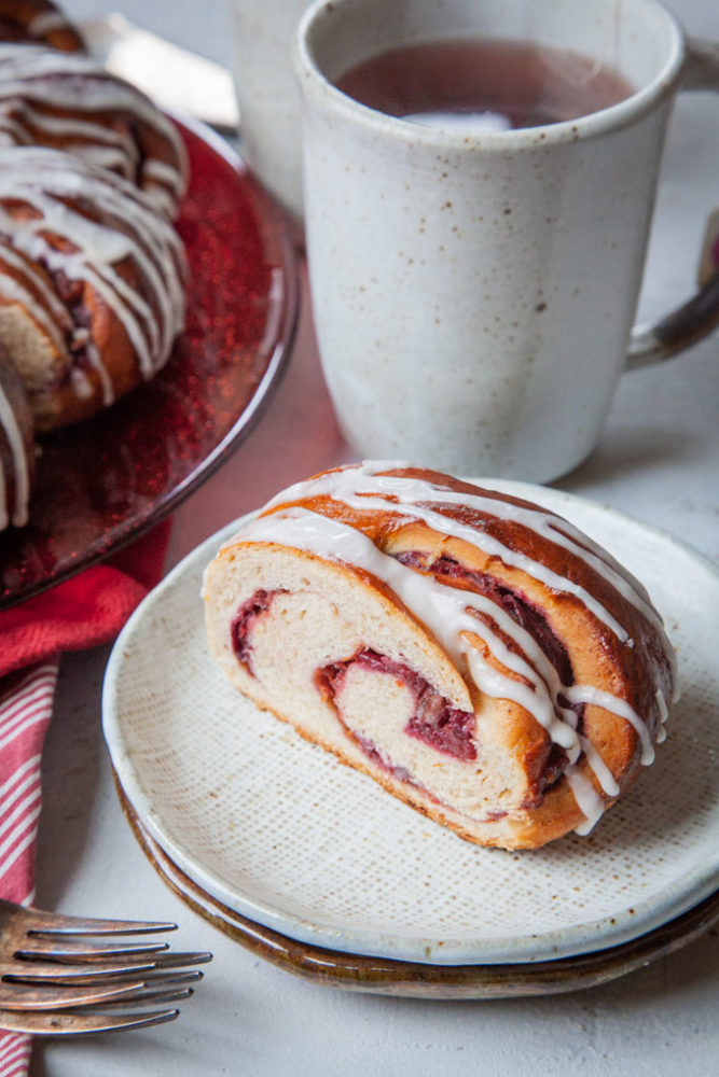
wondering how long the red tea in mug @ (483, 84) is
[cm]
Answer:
7.8 cm
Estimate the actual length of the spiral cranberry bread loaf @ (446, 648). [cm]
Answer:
10.2 cm
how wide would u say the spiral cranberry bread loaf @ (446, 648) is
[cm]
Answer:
6.8 cm
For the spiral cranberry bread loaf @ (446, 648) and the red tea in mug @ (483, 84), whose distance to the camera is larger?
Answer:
the red tea in mug
